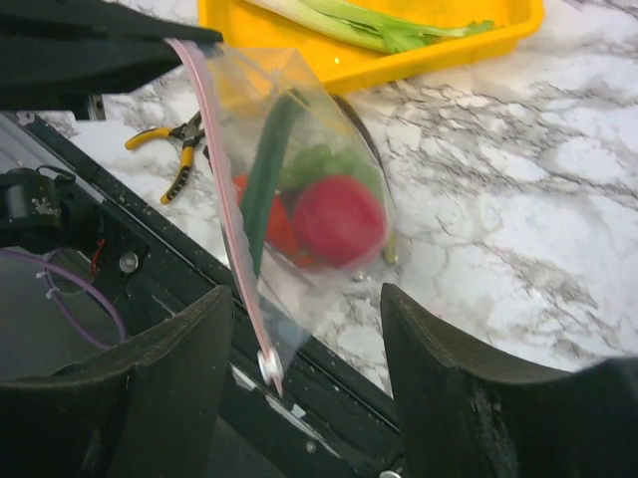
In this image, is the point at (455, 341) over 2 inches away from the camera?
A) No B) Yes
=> B
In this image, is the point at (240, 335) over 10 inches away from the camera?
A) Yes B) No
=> A
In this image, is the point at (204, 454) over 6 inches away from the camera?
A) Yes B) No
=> B
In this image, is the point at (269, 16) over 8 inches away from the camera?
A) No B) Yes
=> B
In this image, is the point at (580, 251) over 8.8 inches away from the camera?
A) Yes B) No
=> A
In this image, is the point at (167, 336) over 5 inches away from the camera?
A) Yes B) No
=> B
